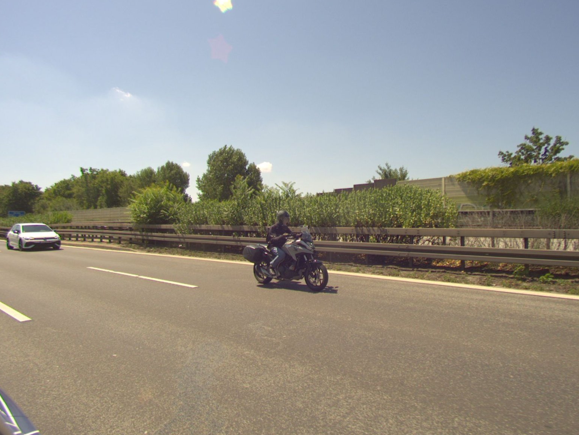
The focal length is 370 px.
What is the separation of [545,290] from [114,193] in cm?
8349

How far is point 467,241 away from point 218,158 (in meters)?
54.9

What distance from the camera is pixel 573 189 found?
77.3 ft

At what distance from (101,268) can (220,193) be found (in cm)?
4547

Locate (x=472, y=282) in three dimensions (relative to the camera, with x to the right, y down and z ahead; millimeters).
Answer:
(4086, 1405, 8263)

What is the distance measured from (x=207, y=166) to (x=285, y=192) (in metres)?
50.2

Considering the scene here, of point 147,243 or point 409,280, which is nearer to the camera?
point 409,280

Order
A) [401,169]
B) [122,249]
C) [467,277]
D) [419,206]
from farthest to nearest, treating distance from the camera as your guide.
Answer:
[401,169], [122,249], [419,206], [467,277]

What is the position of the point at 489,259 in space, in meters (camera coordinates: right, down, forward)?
(4.45, 0.91, 8.22)

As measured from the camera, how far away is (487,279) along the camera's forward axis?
27.3 ft

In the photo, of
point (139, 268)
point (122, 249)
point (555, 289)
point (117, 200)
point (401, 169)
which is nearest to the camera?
point (555, 289)

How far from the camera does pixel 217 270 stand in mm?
9744

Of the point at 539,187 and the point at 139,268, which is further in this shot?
the point at 539,187

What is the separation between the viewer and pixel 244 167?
62916 millimetres

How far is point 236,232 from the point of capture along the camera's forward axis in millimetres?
14286

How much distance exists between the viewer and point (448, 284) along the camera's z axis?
8.42 meters

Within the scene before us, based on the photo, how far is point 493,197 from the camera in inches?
1048

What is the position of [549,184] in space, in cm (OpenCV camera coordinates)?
(1728, -212, 2443)

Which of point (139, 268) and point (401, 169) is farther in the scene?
point (401, 169)

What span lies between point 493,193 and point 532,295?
22.3 metres

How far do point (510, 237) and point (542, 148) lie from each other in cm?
2883

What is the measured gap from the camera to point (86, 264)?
14.6 m

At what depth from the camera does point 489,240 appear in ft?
27.7
